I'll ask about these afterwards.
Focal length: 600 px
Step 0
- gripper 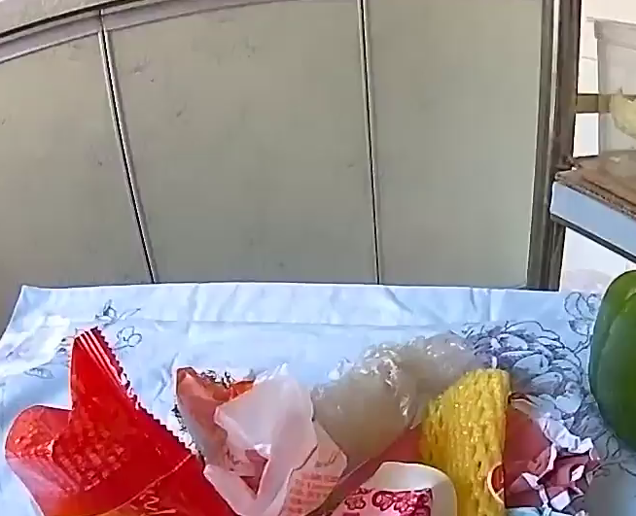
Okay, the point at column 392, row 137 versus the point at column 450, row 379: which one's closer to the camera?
the point at column 450, row 379

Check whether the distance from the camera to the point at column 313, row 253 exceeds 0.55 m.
yep

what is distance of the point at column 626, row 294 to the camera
0.26 m

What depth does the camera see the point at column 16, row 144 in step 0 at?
0.79 m

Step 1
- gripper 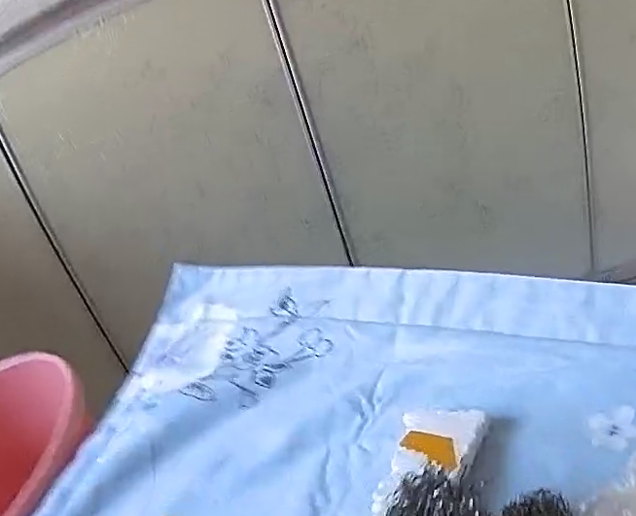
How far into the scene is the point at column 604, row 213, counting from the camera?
0.92 m

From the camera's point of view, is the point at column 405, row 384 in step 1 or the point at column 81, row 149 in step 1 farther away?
the point at column 81, row 149 in step 1

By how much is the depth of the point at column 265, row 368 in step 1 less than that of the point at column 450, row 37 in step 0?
0.67 m

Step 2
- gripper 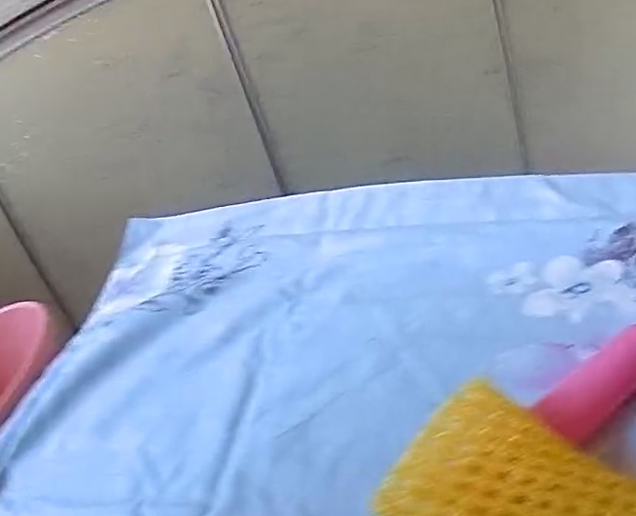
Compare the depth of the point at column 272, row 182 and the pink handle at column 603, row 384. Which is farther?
the point at column 272, row 182

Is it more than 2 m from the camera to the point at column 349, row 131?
nope

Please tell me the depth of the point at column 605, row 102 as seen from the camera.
0.95 m

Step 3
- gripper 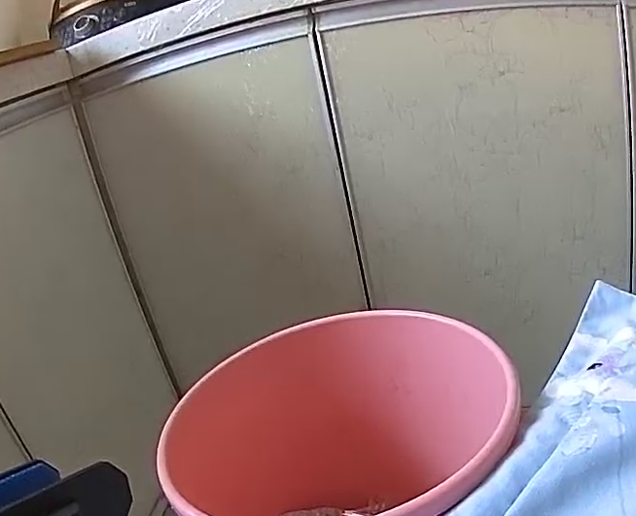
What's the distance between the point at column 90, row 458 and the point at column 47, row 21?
0.79 m

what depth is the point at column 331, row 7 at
0.74 m

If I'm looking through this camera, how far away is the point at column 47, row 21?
0.99 m

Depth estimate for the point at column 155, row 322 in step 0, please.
0.42 m

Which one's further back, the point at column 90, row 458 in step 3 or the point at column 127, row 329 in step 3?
the point at column 127, row 329 in step 3

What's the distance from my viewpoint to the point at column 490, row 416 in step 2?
0.17 m

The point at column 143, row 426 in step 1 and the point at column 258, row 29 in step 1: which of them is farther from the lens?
the point at column 258, row 29 in step 1

